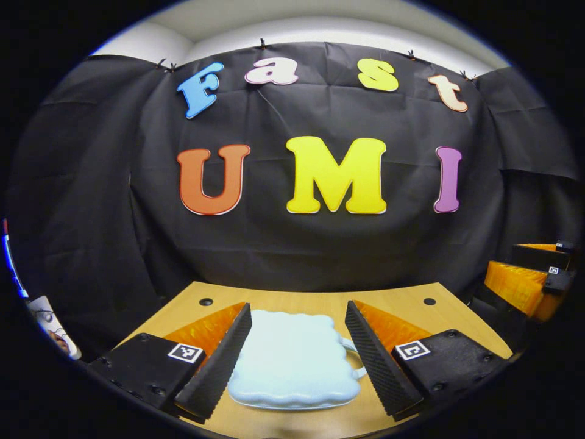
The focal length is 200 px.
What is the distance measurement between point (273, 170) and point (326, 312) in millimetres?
555

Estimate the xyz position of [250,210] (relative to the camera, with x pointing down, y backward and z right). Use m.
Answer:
(-0.037, -0.660, -0.144)

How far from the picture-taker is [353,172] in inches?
23.93

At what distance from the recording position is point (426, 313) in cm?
44.7

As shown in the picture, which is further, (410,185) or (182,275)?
(182,275)

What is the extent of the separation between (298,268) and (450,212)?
65.2cm

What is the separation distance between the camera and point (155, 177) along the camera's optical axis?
650 mm

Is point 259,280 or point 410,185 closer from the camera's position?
point 410,185

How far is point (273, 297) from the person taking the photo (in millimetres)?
641

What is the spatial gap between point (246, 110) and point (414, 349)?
815 mm

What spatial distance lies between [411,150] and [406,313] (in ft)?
2.10

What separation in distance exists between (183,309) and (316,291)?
0.49 m

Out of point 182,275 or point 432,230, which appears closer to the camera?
point 432,230

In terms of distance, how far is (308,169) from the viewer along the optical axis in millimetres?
622

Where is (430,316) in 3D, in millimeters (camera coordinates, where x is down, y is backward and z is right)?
(346, -428, 433)

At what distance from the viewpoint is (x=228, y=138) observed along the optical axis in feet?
2.10

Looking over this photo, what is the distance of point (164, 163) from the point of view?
2.153 ft

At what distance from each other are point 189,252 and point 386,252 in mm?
752

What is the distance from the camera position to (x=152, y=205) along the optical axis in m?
0.66

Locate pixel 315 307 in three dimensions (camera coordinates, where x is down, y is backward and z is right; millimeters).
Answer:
(325, -571, 72)

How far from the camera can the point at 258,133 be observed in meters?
0.63
